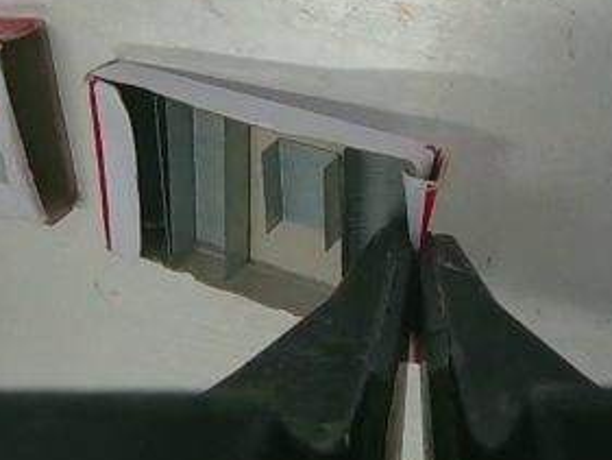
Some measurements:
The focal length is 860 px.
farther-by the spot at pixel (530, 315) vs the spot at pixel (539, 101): 0.9in
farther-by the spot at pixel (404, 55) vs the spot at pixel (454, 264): 0.9in
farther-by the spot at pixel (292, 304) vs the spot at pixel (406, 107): 0.9in
